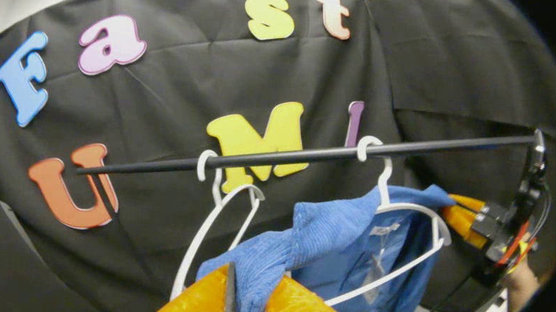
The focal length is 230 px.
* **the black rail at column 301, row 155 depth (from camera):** 26 centimetres
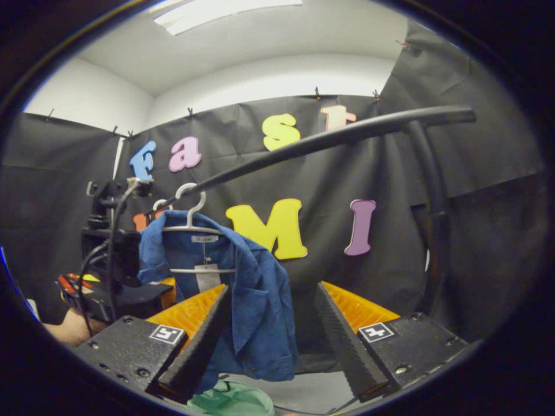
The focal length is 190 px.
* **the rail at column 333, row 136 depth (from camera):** 15 centimetres
